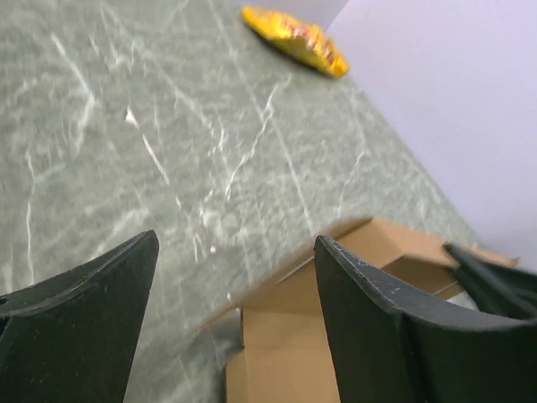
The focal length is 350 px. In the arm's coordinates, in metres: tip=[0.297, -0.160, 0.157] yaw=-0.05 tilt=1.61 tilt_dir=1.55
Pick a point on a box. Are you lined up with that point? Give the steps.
Box: pixel (281, 373)
Spot straight below the gripper: (132, 345)
Offset right in the picture: about 0.107 m
Offset up in the picture: about -0.008 m
Picture right, in the arm's axes = (cos(yaw), sin(yaw)) = (cos(-0.05), sin(-0.05)) = (0.999, -0.050)
Picture up, in the arm's axes = (-sin(yaw), cos(yaw)) = (0.050, 0.999)
Move = offset right * picture right + offset up * picture up = 0.107 * (0.999, -0.050) + (-0.008) * (0.050, 0.999) = (0.106, -0.013) m
Goal = tip + move = (0.297, -0.160) + (0.106, -0.013) = (0.403, -0.173) m
Length of the move = sqrt(0.106^2 + (-0.013)^2) = 0.107 m
Lined up (within 0.02 m)? 0.107 >= 0.02, so no
